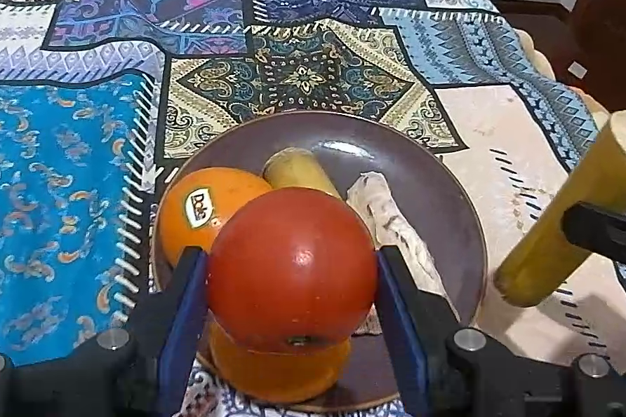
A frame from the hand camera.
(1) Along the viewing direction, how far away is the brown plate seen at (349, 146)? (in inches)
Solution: Roughly 11.4 in from the viewpoint.
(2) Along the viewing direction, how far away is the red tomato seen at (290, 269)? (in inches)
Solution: Roughly 3.8 in from the viewpoint.
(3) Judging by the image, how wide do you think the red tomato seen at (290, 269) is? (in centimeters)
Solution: I'd say 4.3 cm.
